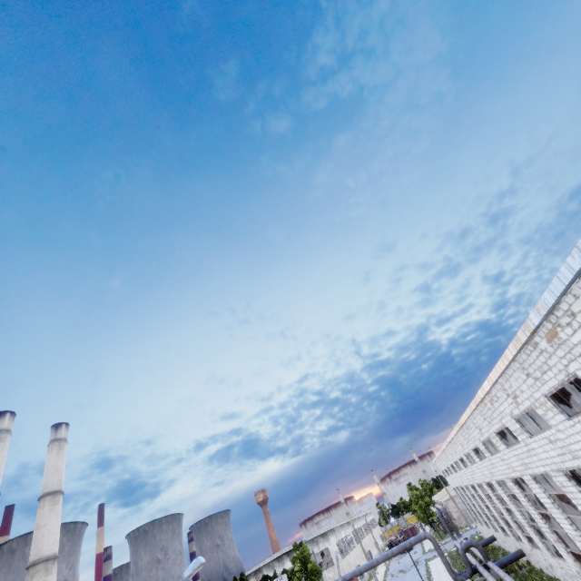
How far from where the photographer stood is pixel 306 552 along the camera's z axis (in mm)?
37750

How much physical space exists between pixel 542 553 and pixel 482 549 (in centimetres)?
926

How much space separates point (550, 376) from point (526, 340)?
1.68 m

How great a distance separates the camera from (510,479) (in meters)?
20.6

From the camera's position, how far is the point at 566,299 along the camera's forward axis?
8.34m

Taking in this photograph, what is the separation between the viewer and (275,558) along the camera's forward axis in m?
52.1

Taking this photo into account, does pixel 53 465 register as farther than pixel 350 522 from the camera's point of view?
No

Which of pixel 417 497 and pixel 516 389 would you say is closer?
pixel 516 389

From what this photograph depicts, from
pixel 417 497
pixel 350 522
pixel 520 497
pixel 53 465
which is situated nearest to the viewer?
pixel 520 497

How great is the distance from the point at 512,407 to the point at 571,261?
35.1 ft

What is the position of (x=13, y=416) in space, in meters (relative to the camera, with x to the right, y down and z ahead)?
(-32.61, 14.78, 34.16)

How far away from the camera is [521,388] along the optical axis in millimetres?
12992

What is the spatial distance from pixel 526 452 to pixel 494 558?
29.3 metres

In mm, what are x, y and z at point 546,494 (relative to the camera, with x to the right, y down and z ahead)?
(14515, 11576, 16500)

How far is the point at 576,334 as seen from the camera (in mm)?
8664

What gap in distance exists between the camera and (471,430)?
2283 cm

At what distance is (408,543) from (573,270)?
3762 cm

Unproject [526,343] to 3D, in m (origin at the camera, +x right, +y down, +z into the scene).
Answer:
(8.86, 2.00, 10.92)

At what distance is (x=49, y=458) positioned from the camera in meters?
36.1

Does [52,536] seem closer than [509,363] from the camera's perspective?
No

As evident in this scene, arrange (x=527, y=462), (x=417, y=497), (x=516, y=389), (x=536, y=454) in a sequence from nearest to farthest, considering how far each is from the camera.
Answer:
(x=516, y=389)
(x=536, y=454)
(x=527, y=462)
(x=417, y=497)

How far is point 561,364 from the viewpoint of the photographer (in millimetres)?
9883

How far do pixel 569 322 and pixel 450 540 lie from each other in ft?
225
